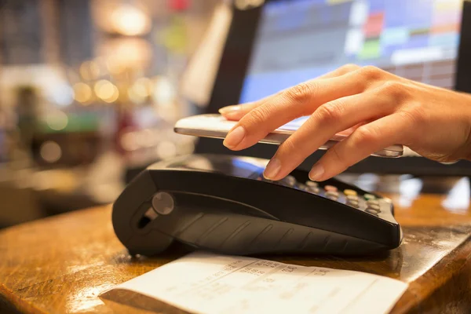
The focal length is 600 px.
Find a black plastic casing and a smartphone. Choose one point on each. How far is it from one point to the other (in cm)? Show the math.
Black plastic casing: pixel (244, 214), depth ≈ 36.3 cm
Smartphone: pixel (274, 137), depth ≈ 36.3 cm
Gap in the image plane ≈ 5.0 cm
Depth gap = 36.3 - 36.3 = 0.0 cm
Distance = √(gap in the image plane² + depth gap²) = √(5.0² + 0.0²) = 5.0 cm
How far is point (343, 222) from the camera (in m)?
0.353
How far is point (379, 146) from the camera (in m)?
0.345
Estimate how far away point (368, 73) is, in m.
0.386
